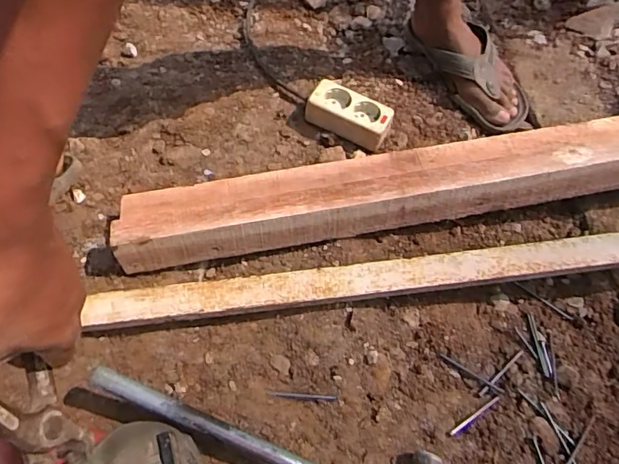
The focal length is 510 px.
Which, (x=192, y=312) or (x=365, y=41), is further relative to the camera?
(x=365, y=41)

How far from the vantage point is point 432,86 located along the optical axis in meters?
0.790

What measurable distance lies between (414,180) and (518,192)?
0.432 ft

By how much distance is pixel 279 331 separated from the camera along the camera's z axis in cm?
54.9

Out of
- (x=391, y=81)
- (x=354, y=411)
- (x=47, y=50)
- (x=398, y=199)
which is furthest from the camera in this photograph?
(x=391, y=81)

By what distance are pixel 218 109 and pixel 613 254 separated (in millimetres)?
527

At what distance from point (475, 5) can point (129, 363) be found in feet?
2.675

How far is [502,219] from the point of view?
652 millimetres

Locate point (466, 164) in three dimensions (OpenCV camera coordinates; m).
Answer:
(0.183, -0.079, 0.590)

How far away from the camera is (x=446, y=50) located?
0.760 metres

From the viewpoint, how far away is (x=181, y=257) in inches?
22.61

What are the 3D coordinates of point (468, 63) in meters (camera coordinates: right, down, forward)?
(0.233, -0.247, 0.743)

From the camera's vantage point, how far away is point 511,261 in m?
0.548

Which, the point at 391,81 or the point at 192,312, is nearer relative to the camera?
the point at 192,312

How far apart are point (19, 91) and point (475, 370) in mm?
501

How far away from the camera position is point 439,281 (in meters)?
0.538

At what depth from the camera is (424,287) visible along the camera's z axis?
1.768 ft

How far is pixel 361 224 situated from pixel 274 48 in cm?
36.7

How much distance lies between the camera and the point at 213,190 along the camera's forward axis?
0.612 metres

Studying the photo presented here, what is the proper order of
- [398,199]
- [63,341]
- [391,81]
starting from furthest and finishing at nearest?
[391,81]
[398,199]
[63,341]

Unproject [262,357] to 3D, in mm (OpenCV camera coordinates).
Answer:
(-50, 133, 537)

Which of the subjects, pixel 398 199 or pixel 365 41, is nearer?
pixel 398 199

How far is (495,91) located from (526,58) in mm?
149
